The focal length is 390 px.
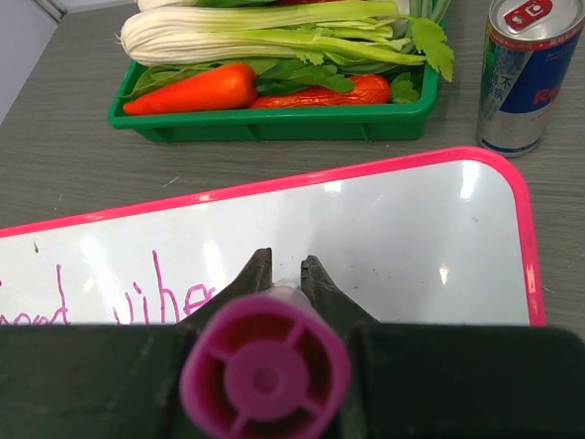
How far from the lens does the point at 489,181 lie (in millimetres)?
157

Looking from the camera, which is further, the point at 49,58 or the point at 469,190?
the point at 49,58

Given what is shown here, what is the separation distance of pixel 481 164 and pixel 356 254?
2.56 inches

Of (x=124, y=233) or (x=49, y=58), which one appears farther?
(x=49, y=58)

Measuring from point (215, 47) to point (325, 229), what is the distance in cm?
29.6

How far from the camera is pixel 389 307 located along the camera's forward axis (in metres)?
0.174

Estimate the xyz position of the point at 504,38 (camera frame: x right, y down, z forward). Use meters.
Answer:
(0.126, -0.108, 0.227)

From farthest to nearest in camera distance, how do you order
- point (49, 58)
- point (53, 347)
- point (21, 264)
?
point (49, 58) > point (21, 264) > point (53, 347)

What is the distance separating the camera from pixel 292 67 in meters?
0.372

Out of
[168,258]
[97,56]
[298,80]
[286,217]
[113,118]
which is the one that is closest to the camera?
[286,217]

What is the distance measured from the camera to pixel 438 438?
2.9cm

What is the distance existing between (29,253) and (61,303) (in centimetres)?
4.2

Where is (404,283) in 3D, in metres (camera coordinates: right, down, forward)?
(0.050, 0.028, 0.172)

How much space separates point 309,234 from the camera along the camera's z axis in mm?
188

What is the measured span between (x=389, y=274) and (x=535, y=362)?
0.473ft

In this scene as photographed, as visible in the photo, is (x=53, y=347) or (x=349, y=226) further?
(x=349, y=226)

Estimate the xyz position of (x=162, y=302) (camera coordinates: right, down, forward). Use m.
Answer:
(-0.074, 0.048, 0.222)

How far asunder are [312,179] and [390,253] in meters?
0.050

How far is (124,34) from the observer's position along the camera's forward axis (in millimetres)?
412

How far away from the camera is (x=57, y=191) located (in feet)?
1.761

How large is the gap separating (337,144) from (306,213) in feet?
0.750

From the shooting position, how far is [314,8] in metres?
0.360

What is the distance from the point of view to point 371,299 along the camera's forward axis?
6.97 inches
